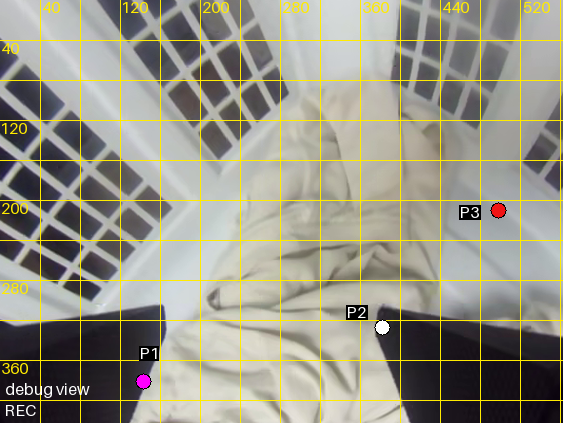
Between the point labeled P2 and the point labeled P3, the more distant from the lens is the point labeled P3.
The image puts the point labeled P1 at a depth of 9 cm.
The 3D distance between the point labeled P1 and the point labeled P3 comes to 27 cm.
